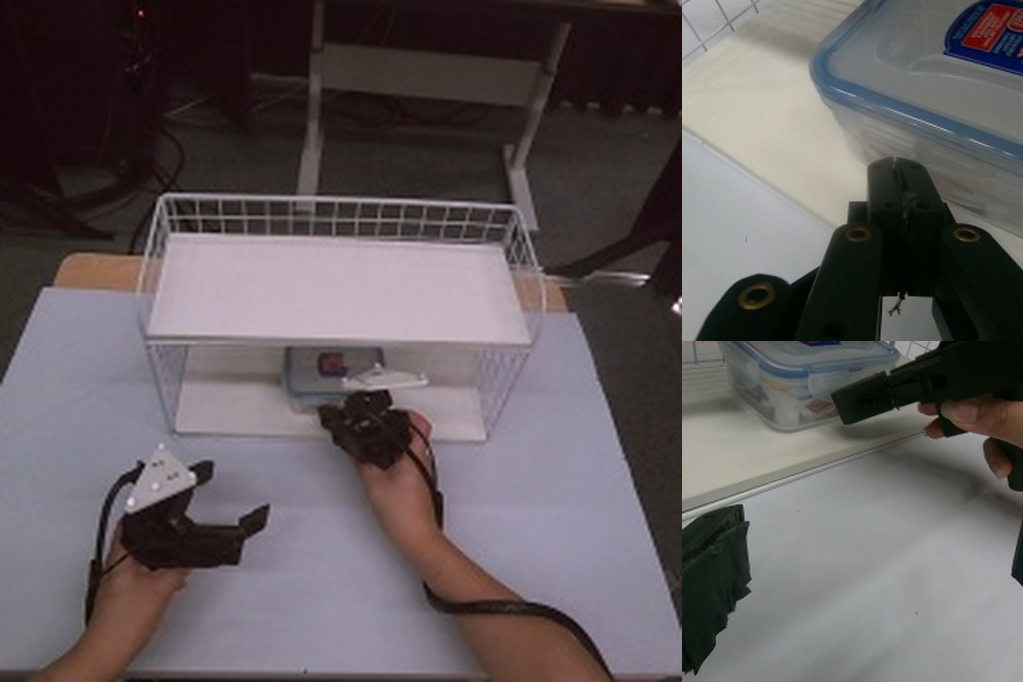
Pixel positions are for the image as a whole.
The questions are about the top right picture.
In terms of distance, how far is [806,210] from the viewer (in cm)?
14.3

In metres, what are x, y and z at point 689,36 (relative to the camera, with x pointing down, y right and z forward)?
(-0.113, -0.137, 0.267)

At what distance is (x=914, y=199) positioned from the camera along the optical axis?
0.08 m

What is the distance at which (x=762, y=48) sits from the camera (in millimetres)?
216

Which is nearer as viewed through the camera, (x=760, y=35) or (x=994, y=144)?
(x=994, y=144)

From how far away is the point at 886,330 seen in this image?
0.12m

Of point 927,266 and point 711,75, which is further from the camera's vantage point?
point 711,75

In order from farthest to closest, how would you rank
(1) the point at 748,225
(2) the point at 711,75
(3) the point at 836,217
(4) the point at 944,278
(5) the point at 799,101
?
(2) the point at 711,75 > (5) the point at 799,101 > (1) the point at 748,225 > (3) the point at 836,217 > (4) the point at 944,278

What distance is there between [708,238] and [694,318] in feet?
0.12

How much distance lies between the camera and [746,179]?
0.17m

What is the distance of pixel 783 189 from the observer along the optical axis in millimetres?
149

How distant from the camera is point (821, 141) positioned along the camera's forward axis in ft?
0.53

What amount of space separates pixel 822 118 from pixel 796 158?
28mm

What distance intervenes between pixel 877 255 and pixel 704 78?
0.631ft

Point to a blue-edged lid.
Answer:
(1020, 107)

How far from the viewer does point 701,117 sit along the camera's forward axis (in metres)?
0.19

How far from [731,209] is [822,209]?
54 mm

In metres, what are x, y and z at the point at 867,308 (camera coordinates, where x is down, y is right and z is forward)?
(0.023, 0.002, 0.051)
